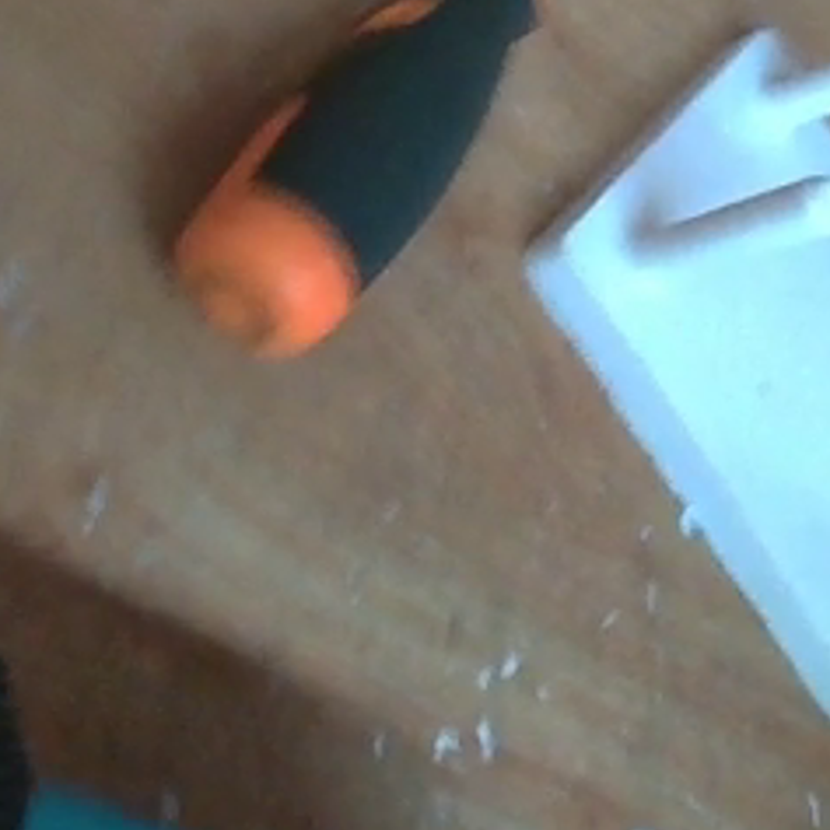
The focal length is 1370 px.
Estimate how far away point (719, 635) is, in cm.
34.8
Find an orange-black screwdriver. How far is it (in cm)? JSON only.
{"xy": [355, 159], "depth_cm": 26.2}
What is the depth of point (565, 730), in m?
0.308
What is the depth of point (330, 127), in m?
0.264
